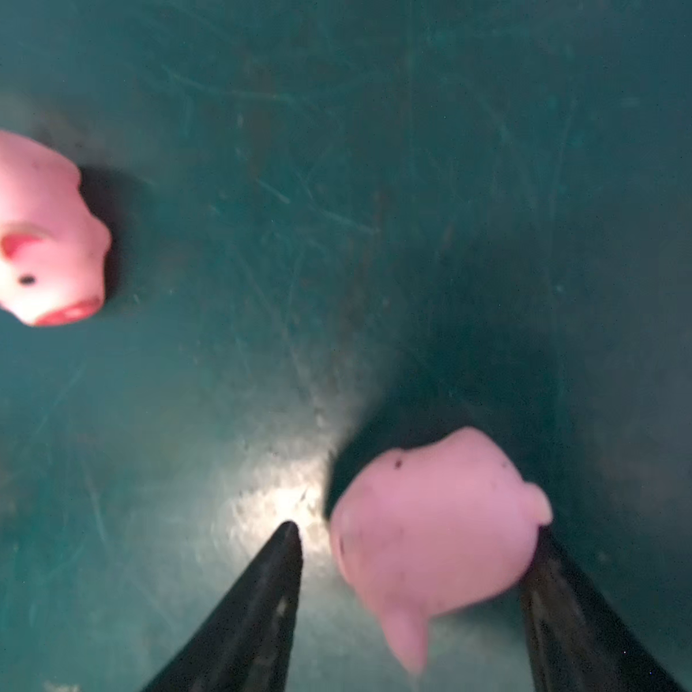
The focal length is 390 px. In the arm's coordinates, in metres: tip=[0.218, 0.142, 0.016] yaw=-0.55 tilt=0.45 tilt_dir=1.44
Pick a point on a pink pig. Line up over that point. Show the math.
Pink pig: at (25, 241)
Spot straight below the gripper: (398, 540)
Gap right in the picture ≈ -0.086 m
Gap up in the picture ≈ 0.067 m
Picture right, in the arm's axes = (cos(yaw), sin(yaw)) = (cos(-0.55), sin(-0.55)) = (0.853, -0.523)
Picture up, in the arm's axes = (-sin(yaw), cos(yaw)) = (0.523, 0.853)
Move = gap right × picture right + gap up × picture up = -0.086 × (0.853, -0.523) + 0.067 × (0.523, 0.853) = (-0.038, 0.102) m
New position = tip + move = (0.218, 0.142) + (-0.038, 0.102) = (0.180, 0.244) m
Distance to move = √((-0.038)² + 0.102²) = 0.109 m
Lined up before moving (within 0.02 m)? 0.109 ≥ 0.02, so no
